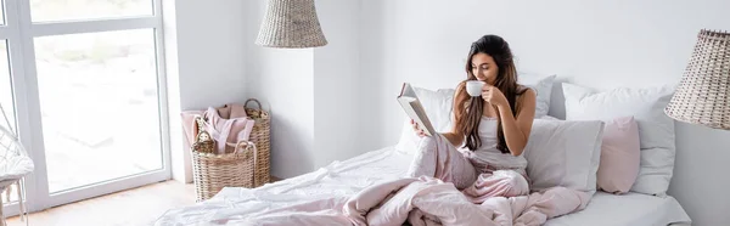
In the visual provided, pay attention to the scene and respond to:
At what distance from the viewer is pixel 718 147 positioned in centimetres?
306

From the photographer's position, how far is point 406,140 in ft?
11.8

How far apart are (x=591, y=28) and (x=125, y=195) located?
255 centimetres

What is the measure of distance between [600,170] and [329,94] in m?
1.61

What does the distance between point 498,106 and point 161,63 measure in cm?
212

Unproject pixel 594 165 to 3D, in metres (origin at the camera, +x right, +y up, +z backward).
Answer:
(0.88, -0.20, -3.07)

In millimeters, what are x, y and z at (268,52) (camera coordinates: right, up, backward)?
(-527, 328, -4348)

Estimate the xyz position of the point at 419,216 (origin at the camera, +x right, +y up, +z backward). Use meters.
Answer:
(0.18, -0.34, -2.61)

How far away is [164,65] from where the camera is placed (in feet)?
14.3

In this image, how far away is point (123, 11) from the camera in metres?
4.19

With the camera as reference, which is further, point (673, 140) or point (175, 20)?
point (175, 20)

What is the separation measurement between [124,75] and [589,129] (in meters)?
2.48

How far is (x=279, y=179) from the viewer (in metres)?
4.53

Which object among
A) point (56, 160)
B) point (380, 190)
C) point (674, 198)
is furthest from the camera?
point (56, 160)

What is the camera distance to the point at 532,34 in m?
3.51

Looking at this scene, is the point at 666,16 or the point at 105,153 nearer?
the point at 666,16

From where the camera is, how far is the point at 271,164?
456 cm

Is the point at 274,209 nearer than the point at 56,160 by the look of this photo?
Yes

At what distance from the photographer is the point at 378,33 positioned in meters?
4.14

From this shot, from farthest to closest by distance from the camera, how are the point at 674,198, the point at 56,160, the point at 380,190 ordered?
the point at 56,160 → the point at 674,198 → the point at 380,190

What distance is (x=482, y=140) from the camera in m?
3.13

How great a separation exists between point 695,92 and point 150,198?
291 centimetres

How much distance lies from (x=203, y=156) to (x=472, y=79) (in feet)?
4.97
